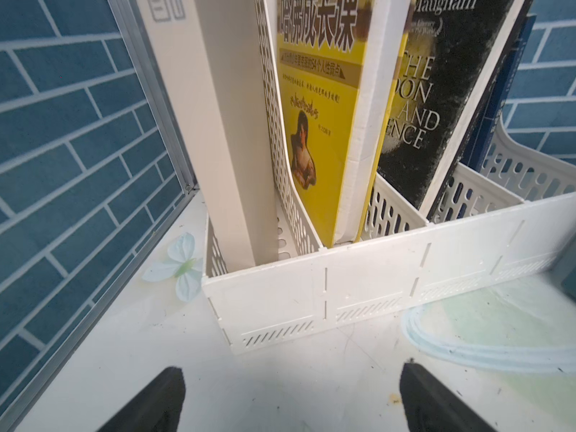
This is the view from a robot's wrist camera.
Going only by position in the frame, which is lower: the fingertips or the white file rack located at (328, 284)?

The fingertips are lower in the frame.

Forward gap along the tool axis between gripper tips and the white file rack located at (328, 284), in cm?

I'd say 8.1cm.

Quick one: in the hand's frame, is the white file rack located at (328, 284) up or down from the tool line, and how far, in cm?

Move the gripper 3.1cm down.

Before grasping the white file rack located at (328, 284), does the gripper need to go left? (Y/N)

N

